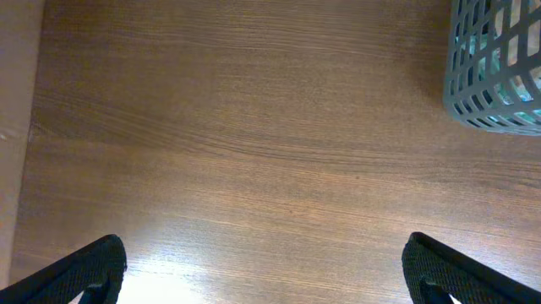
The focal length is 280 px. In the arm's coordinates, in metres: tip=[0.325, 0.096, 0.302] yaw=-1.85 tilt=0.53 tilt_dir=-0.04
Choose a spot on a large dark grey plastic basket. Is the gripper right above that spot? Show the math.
Large dark grey plastic basket: pixel (493, 80)
Where the gripper would land: (299, 188)
Gap right in the picture ~ 0.178 m
Gap up in the picture ~ 0.109 m
Picture right, in the arm's axes = (cos(yaw), sin(yaw)) = (cos(-1.85), sin(-1.85)) = (-0.276, -0.961)
Picture up, in the arm's axes = (-sin(yaw), cos(yaw)) = (0.961, -0.276)
Move = gap right * picture right + gap up * picture up = 0.178 * (-0.276, -0.961) + 0.109 * (0.961, -0.276) = (0.056, -0.201) m
New position = tip + move = (0.325, 0.096) + (0.056, -0.201) = (0.381, -0.105) m
Distance to move = sqrt(0.056**2 + (-0.201)**2) = 0.209 m
Lined up (within 0.02 m)? 0.209 >= 0.02, so no
